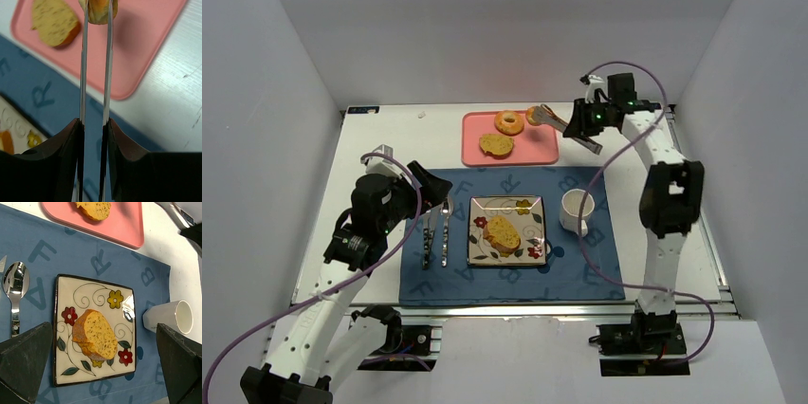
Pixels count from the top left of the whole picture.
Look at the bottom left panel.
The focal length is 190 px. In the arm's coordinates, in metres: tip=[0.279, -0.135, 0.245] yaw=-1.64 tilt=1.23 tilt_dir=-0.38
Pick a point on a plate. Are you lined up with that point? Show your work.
Plate: at (123, 333)
Spot straight below the gripper: (18, 338)
Error right in the picture ~ 0.233 m
Error up in the picture ~ 0.023 m
Picture right, in the arm's axes = (cos(yaw), sin(yaw)) = (cos(-1.64), sin(-1.64)) = (-0.069, -0.998)
Picture up, in the arm's axes = (-sin(yaw), cos(yaw)) = (0.998, -0.069)
Move = error right * picture right + error up * picture up = 0.233 * (-0.069, -0.998) + 0.023 * (0.998, -0.069) = (0.007, -0.234) m
New position = tip + move = (0.279, -0.135) + (0.007, -0.234) = (0.286, -0.369) m
Length of the move = sqrt(0.007**2 + (-0.234)**2) = 0.234 m
Lined up (within 0.02 m)? 0.234 >= 0.02, so no
